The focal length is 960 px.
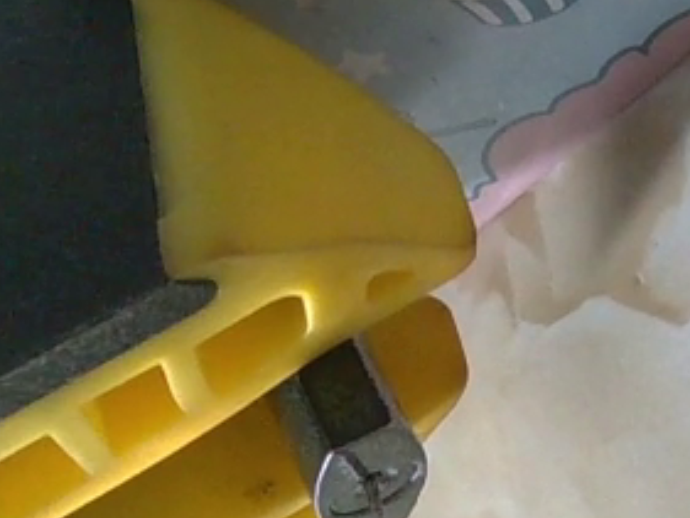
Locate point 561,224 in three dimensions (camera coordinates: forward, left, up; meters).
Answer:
(0.135, -0.031, 0.005)

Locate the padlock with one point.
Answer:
[349, 425]

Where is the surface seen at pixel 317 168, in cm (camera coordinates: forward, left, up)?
(8.7, 0.2, 0.8)

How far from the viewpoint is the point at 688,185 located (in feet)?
0.371

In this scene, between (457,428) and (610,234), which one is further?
(457,428)

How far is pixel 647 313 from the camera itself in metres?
0.116

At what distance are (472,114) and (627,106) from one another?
0.021 metres

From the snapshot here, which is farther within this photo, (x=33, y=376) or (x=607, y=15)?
(x=607, y=15)

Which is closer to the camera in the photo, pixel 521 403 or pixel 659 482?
pixel 659 482

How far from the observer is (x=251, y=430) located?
0.398 ft

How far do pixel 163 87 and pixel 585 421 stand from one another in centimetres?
7.0

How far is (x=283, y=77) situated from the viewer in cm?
9.1

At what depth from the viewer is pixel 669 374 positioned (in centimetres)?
11.0

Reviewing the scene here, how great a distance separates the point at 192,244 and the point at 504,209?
3.24 inches

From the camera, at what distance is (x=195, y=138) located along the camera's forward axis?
81mm

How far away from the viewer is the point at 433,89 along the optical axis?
11.7 cm

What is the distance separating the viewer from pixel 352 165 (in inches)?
3.53

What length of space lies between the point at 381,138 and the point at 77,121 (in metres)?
0.029
